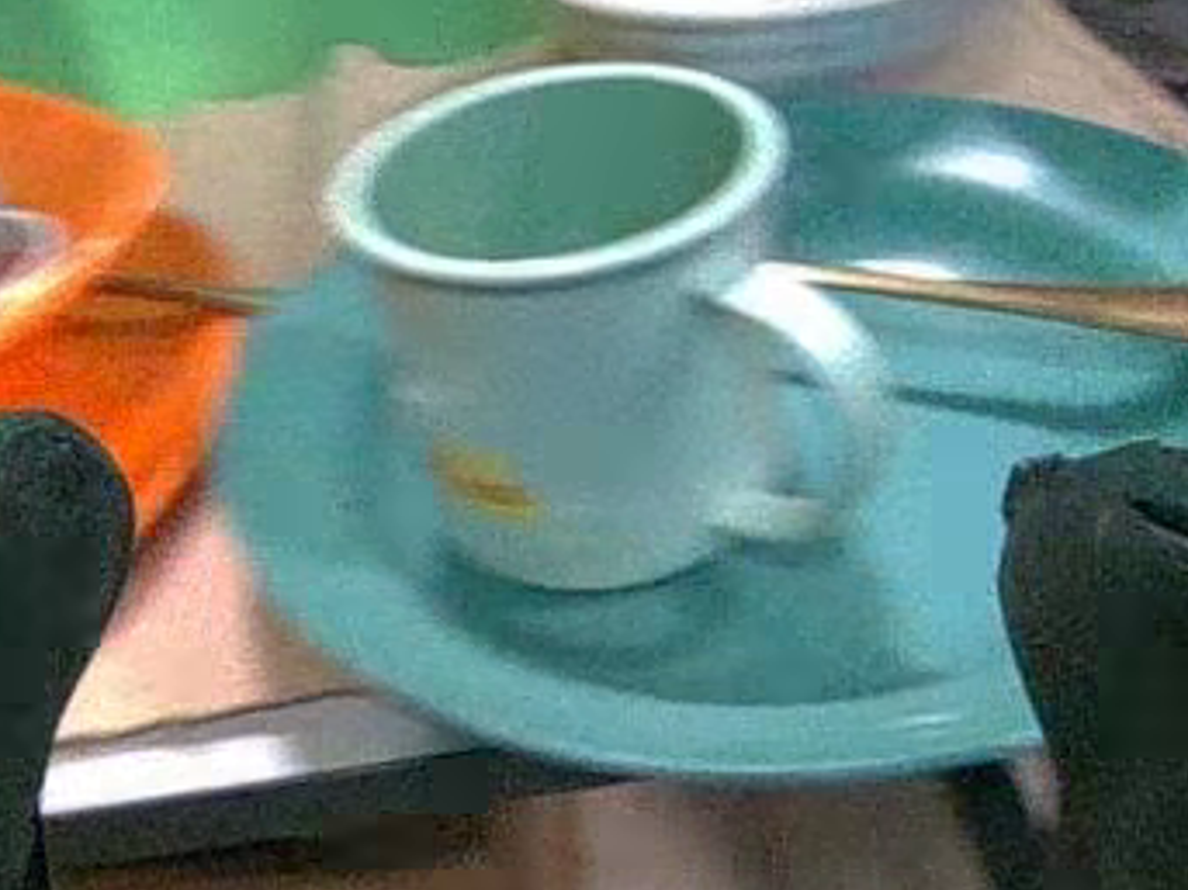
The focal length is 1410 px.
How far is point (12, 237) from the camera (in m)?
0.348
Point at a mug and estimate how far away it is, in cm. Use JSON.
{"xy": [597, 327], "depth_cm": 23.6}
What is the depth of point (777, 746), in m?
0.218
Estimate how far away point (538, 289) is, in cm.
23.1
